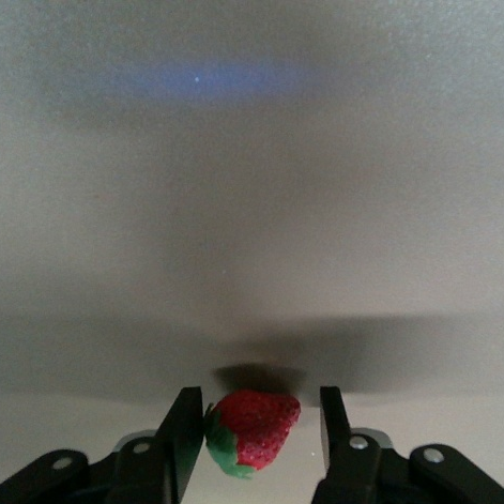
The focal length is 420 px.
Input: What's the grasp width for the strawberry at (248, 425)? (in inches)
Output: roughly 1.2 in
